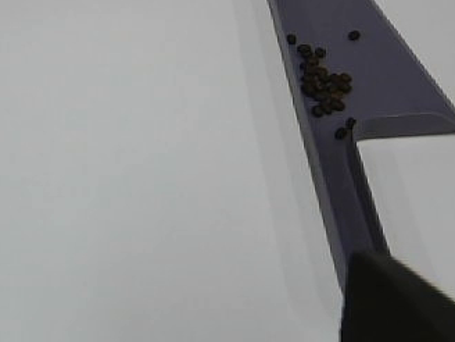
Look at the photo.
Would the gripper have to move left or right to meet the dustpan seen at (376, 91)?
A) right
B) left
A

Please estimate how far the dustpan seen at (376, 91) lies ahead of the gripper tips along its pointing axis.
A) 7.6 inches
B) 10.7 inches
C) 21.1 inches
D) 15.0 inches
D

